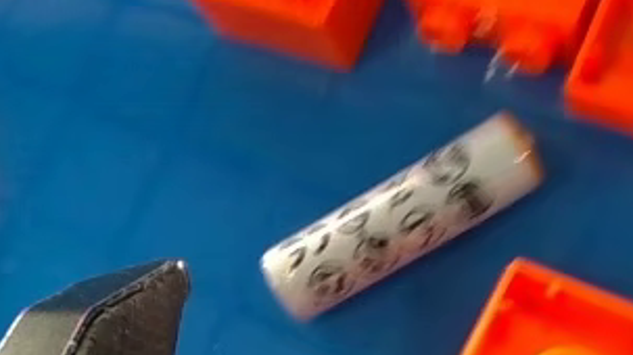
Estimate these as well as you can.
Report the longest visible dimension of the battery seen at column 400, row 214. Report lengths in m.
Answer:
0.049 meters
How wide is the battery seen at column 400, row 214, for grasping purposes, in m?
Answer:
0.014 meters
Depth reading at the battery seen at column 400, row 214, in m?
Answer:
0.136 meters
